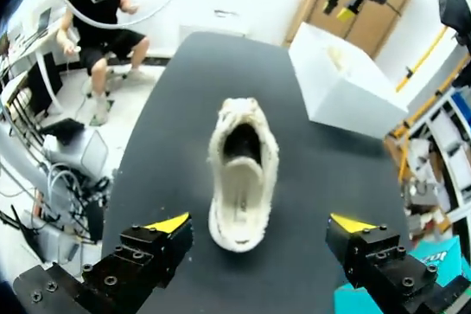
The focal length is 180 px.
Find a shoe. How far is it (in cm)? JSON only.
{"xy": [240, 174], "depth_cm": 24.0}
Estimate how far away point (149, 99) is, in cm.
33.7
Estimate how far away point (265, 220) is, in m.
0.229
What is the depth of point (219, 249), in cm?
23.4
